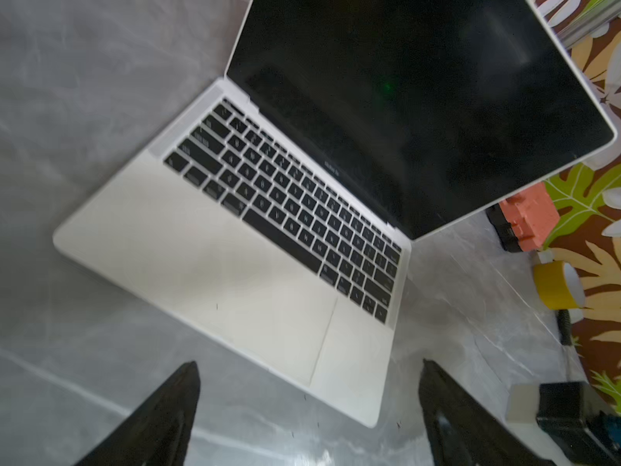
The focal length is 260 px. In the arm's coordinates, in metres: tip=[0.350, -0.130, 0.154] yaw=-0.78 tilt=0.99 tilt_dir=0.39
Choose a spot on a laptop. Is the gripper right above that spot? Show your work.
Laptop: at (380, 115)
Going straight down, the gripper lands at: (217, 363)
Error right in the image ≈ 0.105 m
Error up in the image ≈ 0.207 m
Image right, in the arm's axes = (cos(yaw), sin(yaw)) = (cos(-0.78), sin(-0.78)) = (0.711, -0.703)
Image up, in the arm's axes = (-sin(yaw), cos(yaw)) = (0.703, 0.711)
Move = error right × image right + error up × image up = 0.105 × (0.711, -0.703) + 0.207 × (0.703, 0.711) = (0.220, 0.073) m
Target = tip + move = (0.350, -0.130) + (0.220, 0.073) = (0.570, -0.057) m
Length of the move = √(0.220² + 0.073²) = 0.232 m
Lined up (within 0.02 m)? 0.232 ≥ 0.02, so no
